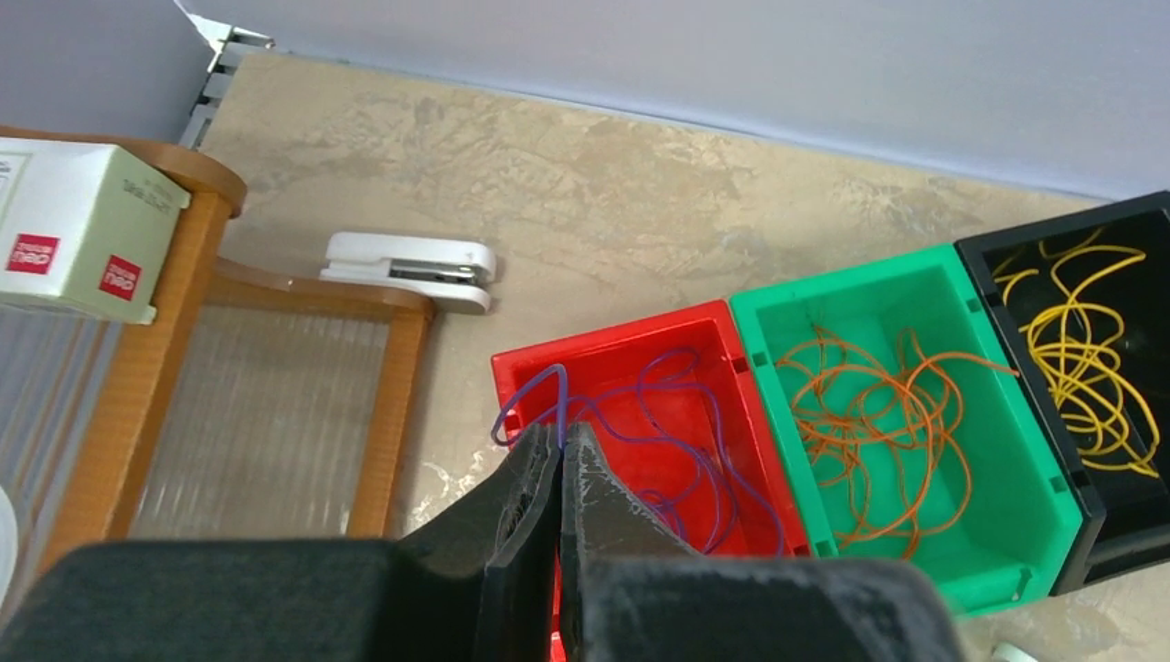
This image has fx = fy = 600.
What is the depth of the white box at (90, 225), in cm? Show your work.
Real size ≈ 5.6 cm
Edge pixels: (85, 314), (96, 145)
Size in the image = √((96 − 85)² + (314 − 145)²) = 169 px
Distance = focal length × real size ÷ size in the image = 600 × 5.6 ÷ 169 = 19.9 cm
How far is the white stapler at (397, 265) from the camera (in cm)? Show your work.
Real size ≈ 9.9 cm
Edge pixels: (327, 254), (489, 281)
Size in the image = √((489 − 327)² + (281 − 254)²) = 164 px
Distance = focal length × real size ÷ size in the image = 600 × 9.9 ÷ 164 = 36.2 cm
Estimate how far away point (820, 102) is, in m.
0.38
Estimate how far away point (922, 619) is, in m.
0.03
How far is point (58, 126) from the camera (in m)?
0.37
